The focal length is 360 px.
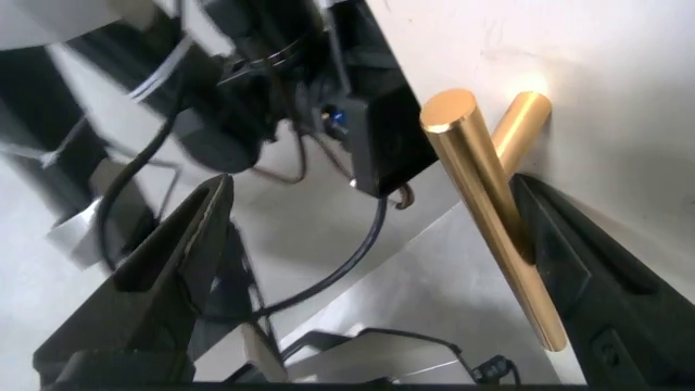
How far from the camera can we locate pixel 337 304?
100.5cm

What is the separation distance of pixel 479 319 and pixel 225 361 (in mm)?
511

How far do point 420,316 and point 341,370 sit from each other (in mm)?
300

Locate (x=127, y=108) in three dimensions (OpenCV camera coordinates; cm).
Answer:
(-36.1, -14.3, 57.4)

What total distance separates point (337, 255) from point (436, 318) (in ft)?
0.873

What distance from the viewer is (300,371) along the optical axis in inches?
24.13

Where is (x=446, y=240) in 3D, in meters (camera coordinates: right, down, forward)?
(0.240, 0.111, 0.881)

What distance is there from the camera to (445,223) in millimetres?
904

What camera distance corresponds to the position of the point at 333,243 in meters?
0.833

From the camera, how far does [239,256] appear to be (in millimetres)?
611

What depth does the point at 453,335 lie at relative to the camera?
0.757 m

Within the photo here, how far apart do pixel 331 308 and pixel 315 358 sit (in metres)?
0.383

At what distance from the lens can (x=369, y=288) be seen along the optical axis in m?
0.959

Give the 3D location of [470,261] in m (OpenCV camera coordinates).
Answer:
(0.278, 0.150, 0.818)

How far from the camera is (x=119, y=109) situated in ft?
1.870

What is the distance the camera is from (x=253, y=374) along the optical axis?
46.9 cm

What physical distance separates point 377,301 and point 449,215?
28.8 cm
